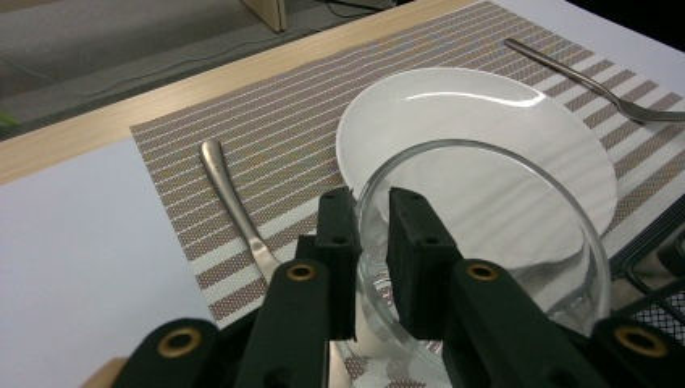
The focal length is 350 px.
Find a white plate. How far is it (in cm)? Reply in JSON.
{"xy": [427, 104], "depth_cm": 30.7}
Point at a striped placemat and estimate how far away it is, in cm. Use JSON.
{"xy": [272, 120], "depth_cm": 30.3}
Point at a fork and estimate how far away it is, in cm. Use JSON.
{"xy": [638, 113], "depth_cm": 30.9}
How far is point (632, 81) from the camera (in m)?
0.345
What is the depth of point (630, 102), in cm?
32.4
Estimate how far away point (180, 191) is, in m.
0.256
